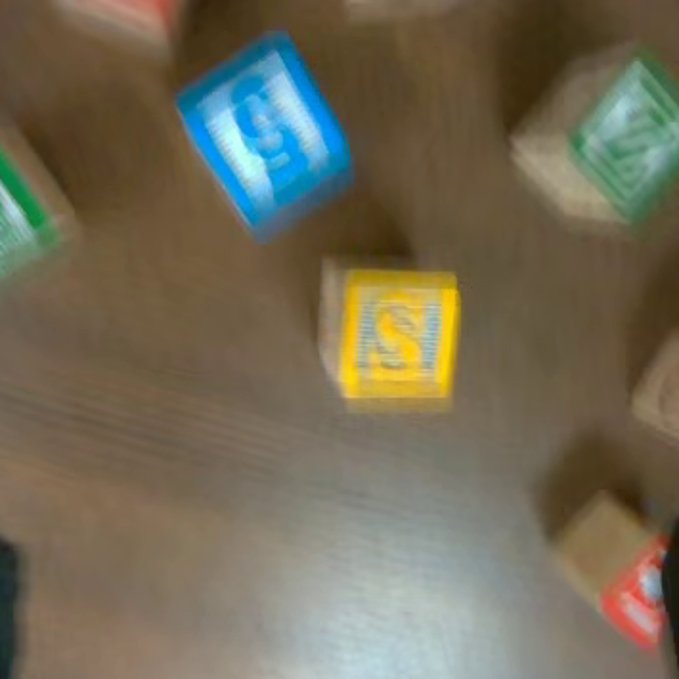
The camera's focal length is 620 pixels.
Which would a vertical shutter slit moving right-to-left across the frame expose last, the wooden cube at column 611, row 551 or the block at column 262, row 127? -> the block
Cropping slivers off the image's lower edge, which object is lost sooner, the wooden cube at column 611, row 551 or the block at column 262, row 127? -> the wooden cube
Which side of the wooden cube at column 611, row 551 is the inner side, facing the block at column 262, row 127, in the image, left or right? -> left
